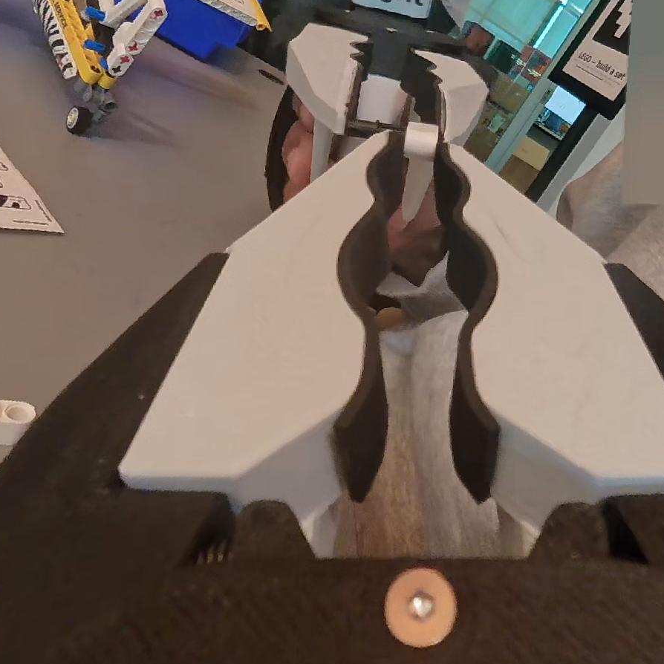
The depth of the spot at pixel (150, 220) is 12 inches.
From where the picture was taken, the spot at pixel (502, 350) is about 3 inches away.
From the viewpoint of this photo, the spot at pixel (353, 423) is 3 inches away.
Relative to the camera, the spot at pixel (100, 315) sits at a depth of 9 inches.
Seen from the camera, of the spot at pixel (622, 463) and the spot at pixel (378, 519) the further one is the spot at pixel (378, 519).
The distance separating the spot at pixel (100, 315) and the spot at pixel (378, 519) is roughly 5 inches.
The camera sees the spot at pixel (399, 524) at a depth of 9 inches.
